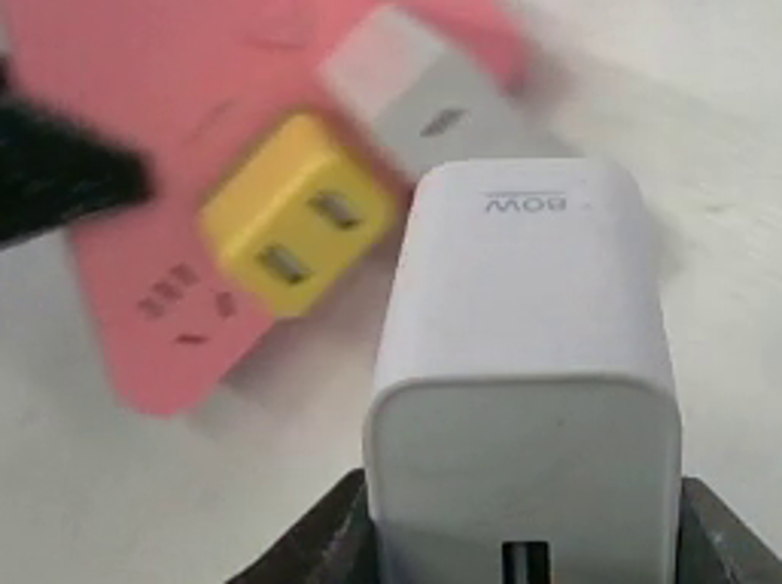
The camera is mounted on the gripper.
To grasp the yellow plug, the gripper must open about 4 centimeters.
Measured in 3D, the distance from the pink socket near (x=168, y=38) to the yellow plug near (x=296, y=211) is 6 centimeters.
Comparing the white charger near (x=521, y=439) with the pink socket, the nearer to the camera is the white charger.
Seen from the camera, the yellow plug lies at a depth of 28 centimeters.
